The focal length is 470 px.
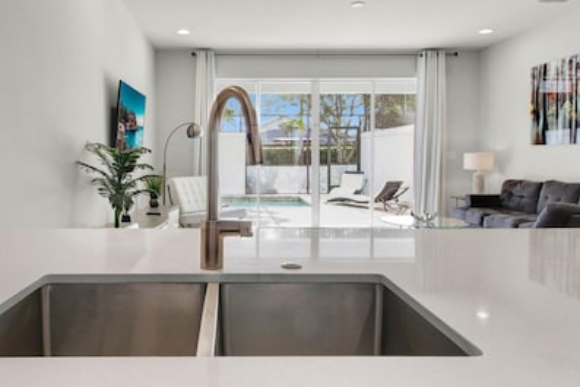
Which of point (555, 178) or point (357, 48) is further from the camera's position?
point (357, 48)

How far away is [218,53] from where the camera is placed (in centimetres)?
649

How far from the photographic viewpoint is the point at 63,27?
109 inches

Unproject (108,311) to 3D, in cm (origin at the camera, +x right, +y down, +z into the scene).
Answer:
(-37, 24, 94)

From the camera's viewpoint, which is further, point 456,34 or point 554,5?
point 456,34

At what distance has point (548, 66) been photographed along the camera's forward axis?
5.57m

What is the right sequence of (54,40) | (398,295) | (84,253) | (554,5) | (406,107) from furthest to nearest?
(406,107)
(554,5)
(54,40)
(84,253)
(398,295)

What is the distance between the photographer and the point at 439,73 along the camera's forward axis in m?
6.78

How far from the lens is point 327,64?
266 inches

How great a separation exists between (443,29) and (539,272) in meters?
5.30

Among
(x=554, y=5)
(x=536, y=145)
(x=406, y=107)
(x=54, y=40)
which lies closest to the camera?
(x=54, y=40)

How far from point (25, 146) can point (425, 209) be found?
556 centimetres

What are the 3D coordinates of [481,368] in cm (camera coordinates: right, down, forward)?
(21, 20, 58)

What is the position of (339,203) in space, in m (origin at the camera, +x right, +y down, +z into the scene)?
(0.69, 0.14, 7.01)

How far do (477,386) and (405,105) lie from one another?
6791 millimetres

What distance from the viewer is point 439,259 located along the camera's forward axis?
1152mm

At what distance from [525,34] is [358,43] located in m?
1.94

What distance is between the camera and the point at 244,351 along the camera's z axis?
3.29ft

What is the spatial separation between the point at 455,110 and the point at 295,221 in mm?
2769

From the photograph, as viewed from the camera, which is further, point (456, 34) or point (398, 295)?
point (456, 34)

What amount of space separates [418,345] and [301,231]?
2.25ft

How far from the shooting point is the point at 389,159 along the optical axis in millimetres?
7007

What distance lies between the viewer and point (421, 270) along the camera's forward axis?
1030 mm
